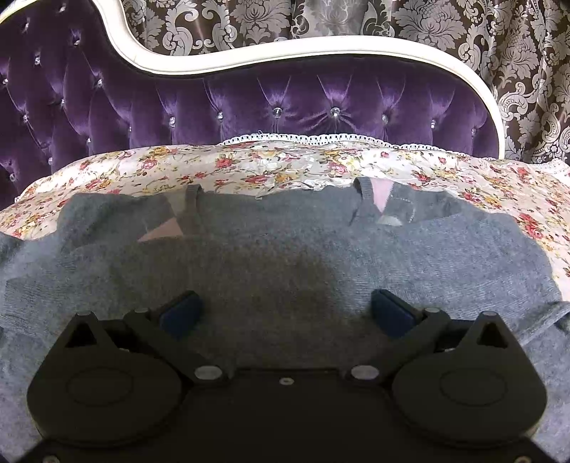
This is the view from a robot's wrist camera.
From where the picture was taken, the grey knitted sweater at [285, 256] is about 16.9 centimeters away.
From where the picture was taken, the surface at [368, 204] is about 22.2 centimeters away.
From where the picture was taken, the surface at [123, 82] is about 37.5 centimeters away.
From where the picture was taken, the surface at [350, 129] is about 41.1 centimeters away.
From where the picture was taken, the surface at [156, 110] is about 40.8 centimeters away.
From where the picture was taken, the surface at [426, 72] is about 36.4 centimeters away.
